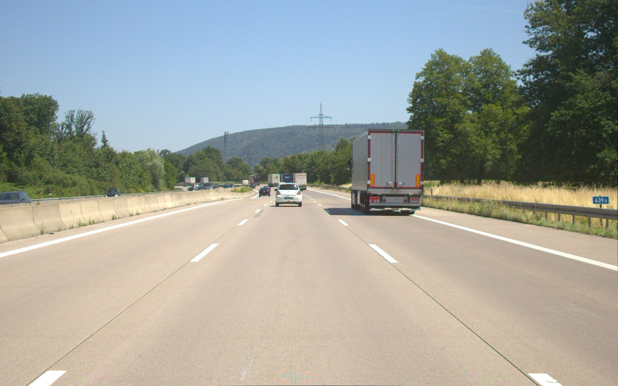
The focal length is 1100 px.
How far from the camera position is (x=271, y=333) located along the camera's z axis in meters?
11.1

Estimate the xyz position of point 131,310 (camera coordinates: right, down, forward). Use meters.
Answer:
(-2.04, 1.40, 12.81)

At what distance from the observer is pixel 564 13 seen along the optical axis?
6660cm

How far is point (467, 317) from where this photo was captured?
12410 millimetres

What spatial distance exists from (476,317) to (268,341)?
3026mm

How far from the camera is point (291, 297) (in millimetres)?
14472

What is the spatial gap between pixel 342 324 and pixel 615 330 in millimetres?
2827

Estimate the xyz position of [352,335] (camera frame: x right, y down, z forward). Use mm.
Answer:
(450, 1430, 10825)

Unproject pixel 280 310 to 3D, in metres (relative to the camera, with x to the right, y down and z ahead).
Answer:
(-0.31, 1.42, 12.97)

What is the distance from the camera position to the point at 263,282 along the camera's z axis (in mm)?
16395

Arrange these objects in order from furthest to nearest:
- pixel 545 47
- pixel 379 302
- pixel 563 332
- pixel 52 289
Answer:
1. pixel 545 47
2. pixel 52 289
3. pixel 379 302
4. pixel 563 332

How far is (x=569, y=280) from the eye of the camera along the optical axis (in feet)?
55.9

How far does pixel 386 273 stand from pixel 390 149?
3161 cm

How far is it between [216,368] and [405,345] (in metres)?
2.09

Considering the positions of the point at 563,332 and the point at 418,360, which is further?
the point at 563,332

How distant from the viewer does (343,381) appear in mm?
8317

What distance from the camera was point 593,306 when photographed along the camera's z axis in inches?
537

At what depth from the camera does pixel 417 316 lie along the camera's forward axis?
12436 mm

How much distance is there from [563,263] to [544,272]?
6.42 feet

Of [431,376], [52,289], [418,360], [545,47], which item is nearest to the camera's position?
[431,376]

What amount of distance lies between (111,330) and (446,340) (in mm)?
3368

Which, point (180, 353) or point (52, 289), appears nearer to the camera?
point (180, 353)

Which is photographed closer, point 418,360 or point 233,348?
point 418,360
